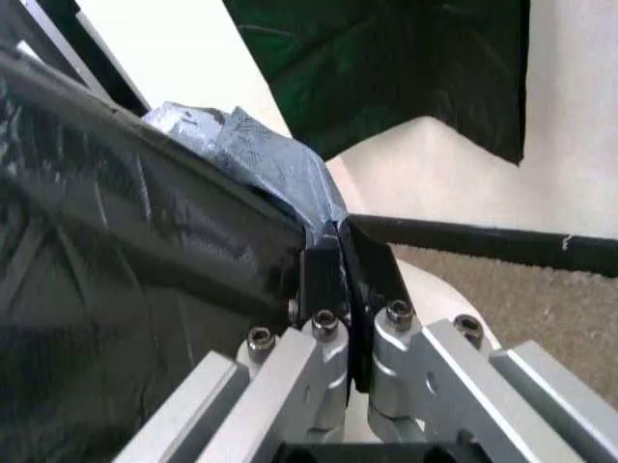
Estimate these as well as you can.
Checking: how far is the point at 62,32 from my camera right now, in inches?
Maybe 37.4 inches.
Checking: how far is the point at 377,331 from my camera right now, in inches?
Maybe 3.5 inches.
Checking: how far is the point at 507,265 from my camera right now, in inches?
Maybe 18.5 inches.
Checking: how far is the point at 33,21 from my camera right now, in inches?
Maybe 35.6 inches.
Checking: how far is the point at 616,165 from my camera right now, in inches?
Maybe 12.4 inches.
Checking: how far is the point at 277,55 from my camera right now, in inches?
Maybe 14.7 inches.
